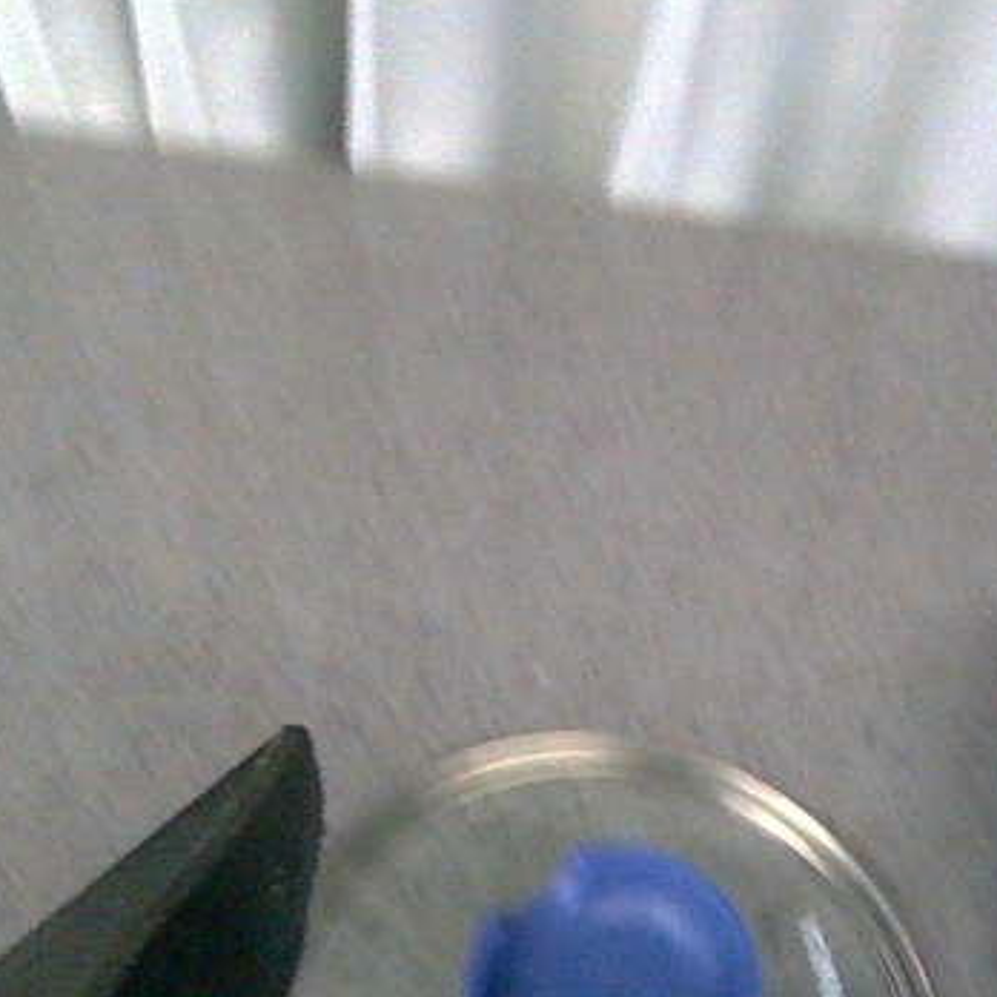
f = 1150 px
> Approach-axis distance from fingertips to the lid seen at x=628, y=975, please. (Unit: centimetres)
8.2 cm
